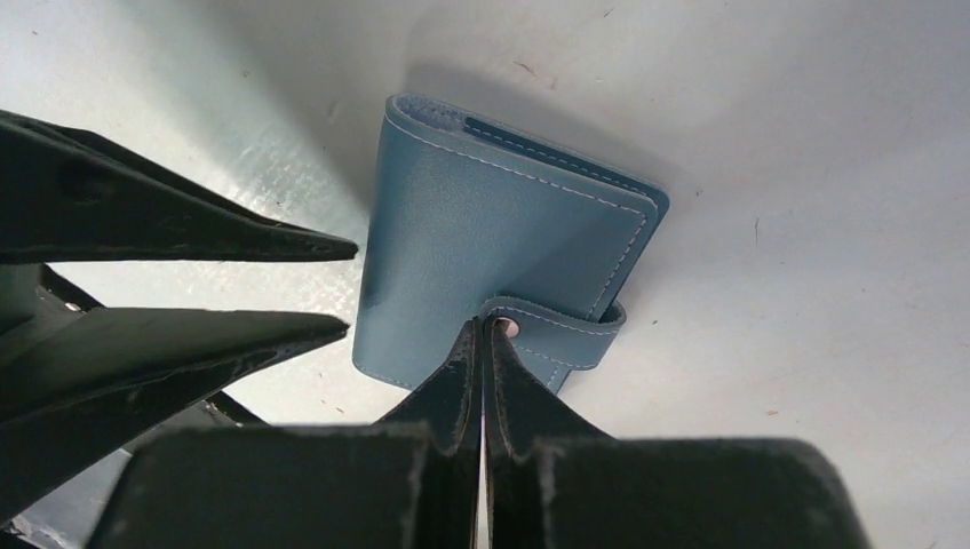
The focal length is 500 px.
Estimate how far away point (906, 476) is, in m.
0.17
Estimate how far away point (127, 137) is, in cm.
16.4
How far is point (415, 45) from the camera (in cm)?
12.3
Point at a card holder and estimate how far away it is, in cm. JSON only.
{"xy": [514, 225], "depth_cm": 13.0}
